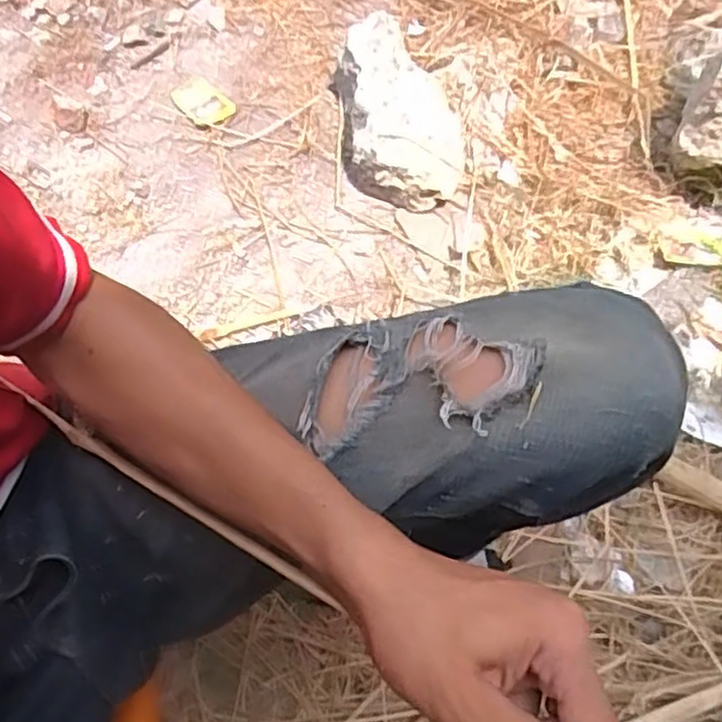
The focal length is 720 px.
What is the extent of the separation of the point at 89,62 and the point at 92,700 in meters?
1.04

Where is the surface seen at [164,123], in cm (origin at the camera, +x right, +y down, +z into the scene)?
(-30.6, -36.9, 112.7)

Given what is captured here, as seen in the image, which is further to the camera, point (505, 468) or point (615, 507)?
point (615, 507)

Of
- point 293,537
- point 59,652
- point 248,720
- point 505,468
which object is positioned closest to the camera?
point 293,537

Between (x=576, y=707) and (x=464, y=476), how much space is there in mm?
129

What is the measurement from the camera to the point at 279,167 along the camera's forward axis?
3.639ft

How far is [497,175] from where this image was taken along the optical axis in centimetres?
110.3

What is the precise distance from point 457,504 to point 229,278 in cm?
69.2

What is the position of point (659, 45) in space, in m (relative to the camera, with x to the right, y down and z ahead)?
(0.475, -0.502, 1.206)

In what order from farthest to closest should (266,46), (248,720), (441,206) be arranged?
(266,46) > (441,206) > (248,720)

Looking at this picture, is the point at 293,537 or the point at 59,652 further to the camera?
the point at 59,652

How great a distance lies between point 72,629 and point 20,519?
0.259 ft

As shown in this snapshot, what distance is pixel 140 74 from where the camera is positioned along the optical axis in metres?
1.16

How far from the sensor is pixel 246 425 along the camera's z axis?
36.8 cm

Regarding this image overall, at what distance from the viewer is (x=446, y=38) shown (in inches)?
48.20

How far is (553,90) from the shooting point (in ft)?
3.84

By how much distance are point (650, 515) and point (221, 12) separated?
1017 millimetres

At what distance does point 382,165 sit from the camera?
1029 millimetres

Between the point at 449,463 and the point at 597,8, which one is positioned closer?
the point at 449,463

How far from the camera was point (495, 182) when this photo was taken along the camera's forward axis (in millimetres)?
1102

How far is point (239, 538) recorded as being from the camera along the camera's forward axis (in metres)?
0.39

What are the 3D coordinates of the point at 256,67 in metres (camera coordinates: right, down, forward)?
(-0.170, -0.474, 1.184)

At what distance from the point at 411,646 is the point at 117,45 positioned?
1.17 m
